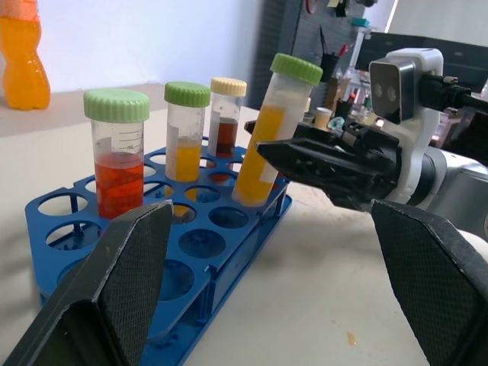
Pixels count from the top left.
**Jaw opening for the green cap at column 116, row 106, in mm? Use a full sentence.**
A grasp on the green cap at column 116, row 106 requires a jaw opening of about 33 mm.

